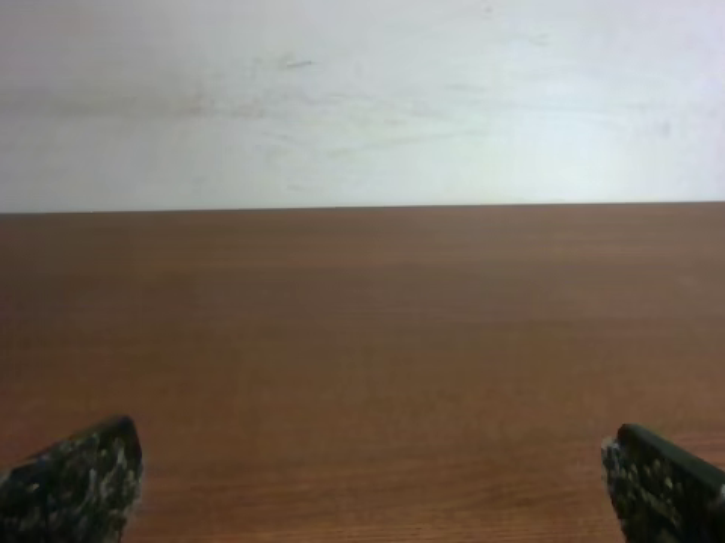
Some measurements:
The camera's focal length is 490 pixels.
A straight line from the white wall seen at <384, 91> to the spot at <482, 36> would be 0.12 m long.
A straight line from the spot at <675, 79> to the spot at <429, 338> would be 0.46 m long.
A straight line from the spot at <269, 285> to the spot at <591, 468> would be 0.31 m long.
A straight line from the spot at <141, 312> to the spot at <453, 100> would be 0.40 m long.
